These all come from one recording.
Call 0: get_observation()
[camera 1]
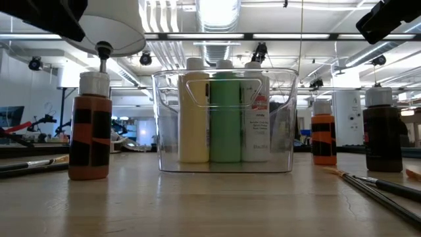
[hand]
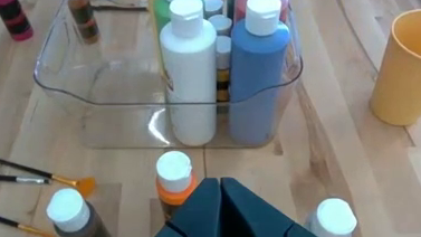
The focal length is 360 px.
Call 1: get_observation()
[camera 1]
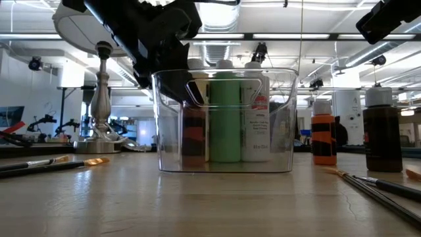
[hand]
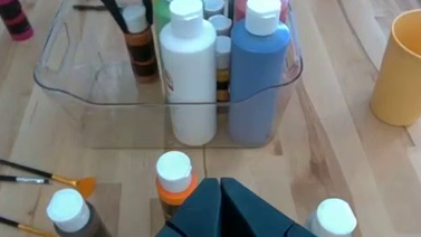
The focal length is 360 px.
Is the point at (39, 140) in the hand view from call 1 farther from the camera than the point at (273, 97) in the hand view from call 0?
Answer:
yes
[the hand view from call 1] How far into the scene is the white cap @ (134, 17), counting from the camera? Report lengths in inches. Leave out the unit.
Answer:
15.6
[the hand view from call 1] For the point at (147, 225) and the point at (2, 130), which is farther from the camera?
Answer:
point at (2, 130)
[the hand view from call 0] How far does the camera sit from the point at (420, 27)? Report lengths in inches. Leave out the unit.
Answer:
15.3
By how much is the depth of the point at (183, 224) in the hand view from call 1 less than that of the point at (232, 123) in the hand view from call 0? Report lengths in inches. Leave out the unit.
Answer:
11.6
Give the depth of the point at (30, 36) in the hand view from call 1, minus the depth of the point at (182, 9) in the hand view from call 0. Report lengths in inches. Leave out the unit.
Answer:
9.8
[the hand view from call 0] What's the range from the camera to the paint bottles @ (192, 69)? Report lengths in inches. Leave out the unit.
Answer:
12.3
